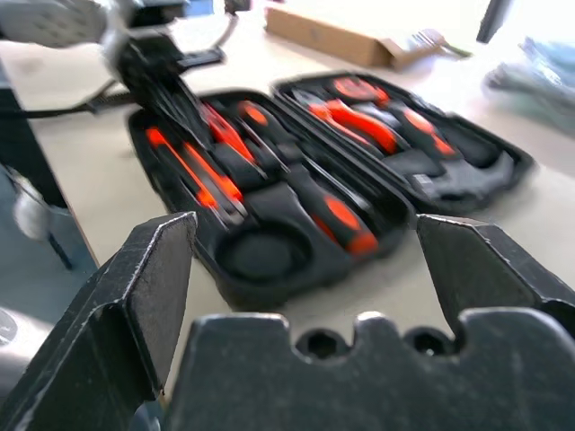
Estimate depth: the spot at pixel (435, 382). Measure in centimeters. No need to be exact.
4
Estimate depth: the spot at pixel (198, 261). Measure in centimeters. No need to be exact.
23
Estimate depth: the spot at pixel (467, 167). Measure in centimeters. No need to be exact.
29
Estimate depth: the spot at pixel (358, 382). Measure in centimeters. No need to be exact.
4
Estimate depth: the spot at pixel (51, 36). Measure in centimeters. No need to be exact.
33
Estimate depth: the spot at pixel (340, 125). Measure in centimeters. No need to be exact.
35
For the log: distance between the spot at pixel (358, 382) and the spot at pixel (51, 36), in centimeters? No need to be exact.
41
